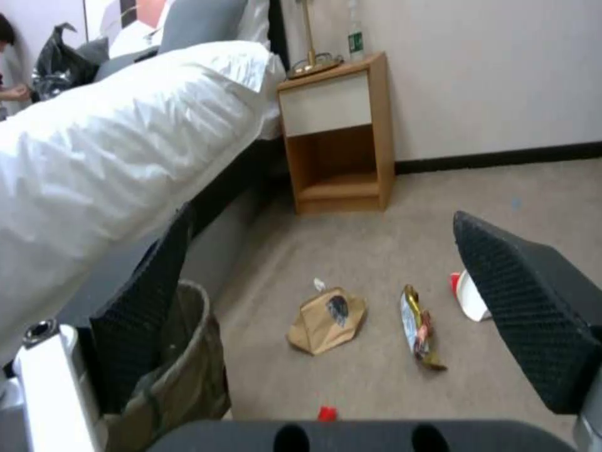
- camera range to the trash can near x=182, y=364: 422 millimeters
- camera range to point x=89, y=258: 633 millimeters
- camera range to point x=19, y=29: 2196 millimeters
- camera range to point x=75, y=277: 615 millimeters
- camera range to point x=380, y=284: 898 millimeters
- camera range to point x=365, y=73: 1056 millimeters
